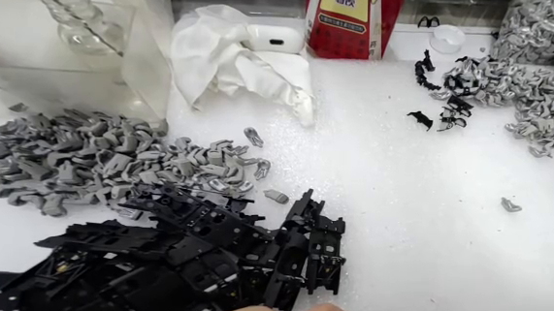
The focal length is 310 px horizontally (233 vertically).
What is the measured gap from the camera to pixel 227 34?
9.08 inches

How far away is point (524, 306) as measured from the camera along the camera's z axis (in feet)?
0.449

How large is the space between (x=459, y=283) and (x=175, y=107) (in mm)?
236

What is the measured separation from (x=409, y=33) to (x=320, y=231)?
275 mm

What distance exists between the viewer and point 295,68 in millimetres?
251

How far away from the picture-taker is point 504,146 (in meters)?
0.215

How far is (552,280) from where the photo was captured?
5.71 inches

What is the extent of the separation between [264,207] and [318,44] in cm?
18.0

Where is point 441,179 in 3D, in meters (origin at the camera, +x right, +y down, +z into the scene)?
(0.114, 0.019, 0.200)

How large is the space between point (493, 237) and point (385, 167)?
0.326ft

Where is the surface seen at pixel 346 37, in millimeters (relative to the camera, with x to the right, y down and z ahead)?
(55, -112, 263)

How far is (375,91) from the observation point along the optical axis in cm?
25.1

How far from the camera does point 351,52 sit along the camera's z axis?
0.885 feet

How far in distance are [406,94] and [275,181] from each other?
13.7 cm

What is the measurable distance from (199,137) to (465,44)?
27.8 cm

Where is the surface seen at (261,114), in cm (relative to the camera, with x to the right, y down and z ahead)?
(-0.7, -3.4, 23.9)

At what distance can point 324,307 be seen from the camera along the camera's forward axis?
0.106 meters

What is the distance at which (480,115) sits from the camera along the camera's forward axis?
9.18 inches
